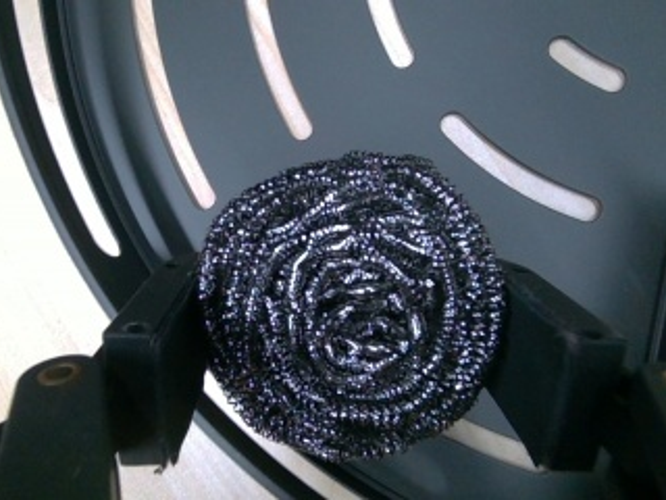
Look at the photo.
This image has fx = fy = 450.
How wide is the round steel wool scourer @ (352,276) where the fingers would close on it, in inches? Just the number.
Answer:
1.8
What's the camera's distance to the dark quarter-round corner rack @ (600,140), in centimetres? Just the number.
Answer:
14.1
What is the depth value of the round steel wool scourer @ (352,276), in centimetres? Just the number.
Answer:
6.5
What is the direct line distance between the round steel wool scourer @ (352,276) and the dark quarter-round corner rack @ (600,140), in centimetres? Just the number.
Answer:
12.2
